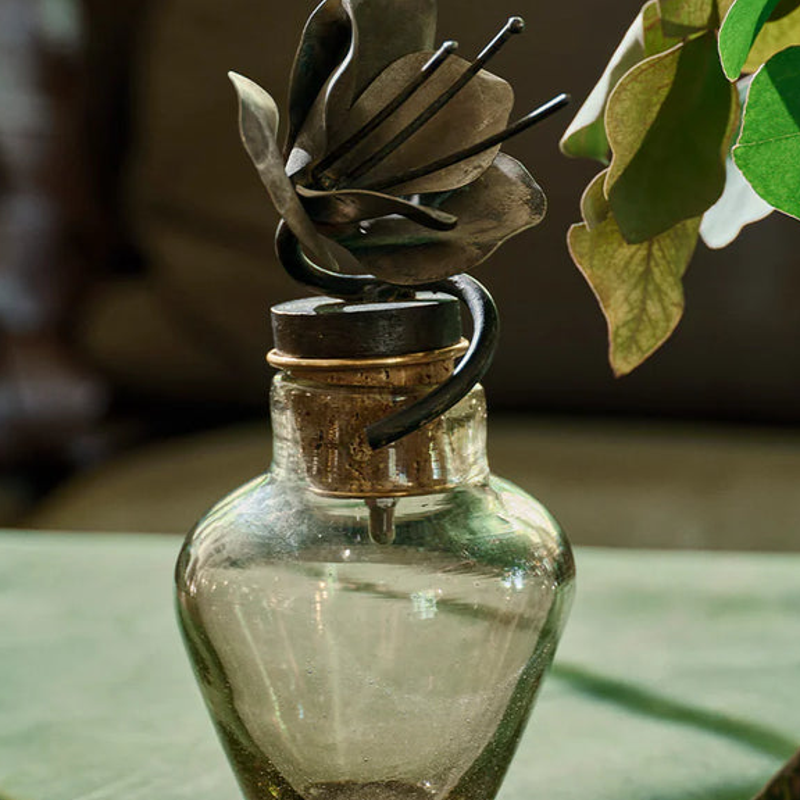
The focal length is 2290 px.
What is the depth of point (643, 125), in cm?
64.9
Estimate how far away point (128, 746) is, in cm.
82.4
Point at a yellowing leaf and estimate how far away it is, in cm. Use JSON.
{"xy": [668, 139], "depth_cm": 65.4}
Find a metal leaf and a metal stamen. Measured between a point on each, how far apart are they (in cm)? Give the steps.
Metal leaf: pixel (460, 243), depth ≈ 64.4 cm
Metal stamen: pixel (475, 146), depth ≈ 63.9 cm
Gap in the image plane ≈ 2.7 cm
Depth gap = 64.4 - 63.9 = 0.5 cm
Total distance = √(gap in the image plane² + depth gap²) = √(2.7² + 0.5²) = 2.7 cm
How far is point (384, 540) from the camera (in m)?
0.656
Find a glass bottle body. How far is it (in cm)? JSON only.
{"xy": [372, 652], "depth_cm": 65.5}
